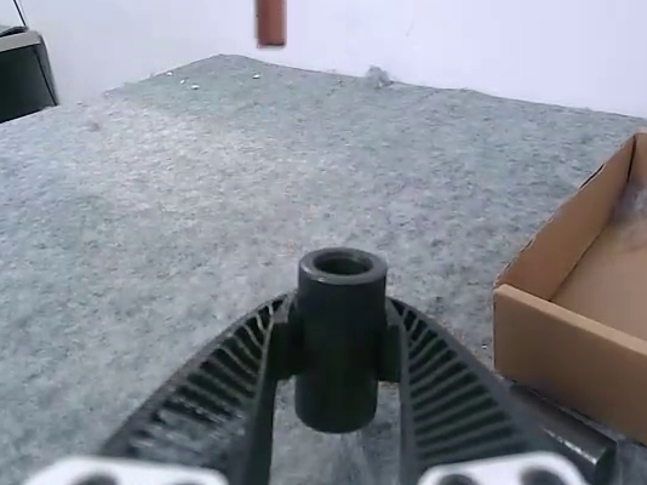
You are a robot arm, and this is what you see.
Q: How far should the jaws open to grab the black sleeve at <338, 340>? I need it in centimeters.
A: Approximately 2.0 centimeters.
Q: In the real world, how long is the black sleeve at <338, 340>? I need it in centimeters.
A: Around 3.9 centimeters long.
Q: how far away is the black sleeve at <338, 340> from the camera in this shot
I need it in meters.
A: It's about 0.111 meters away.
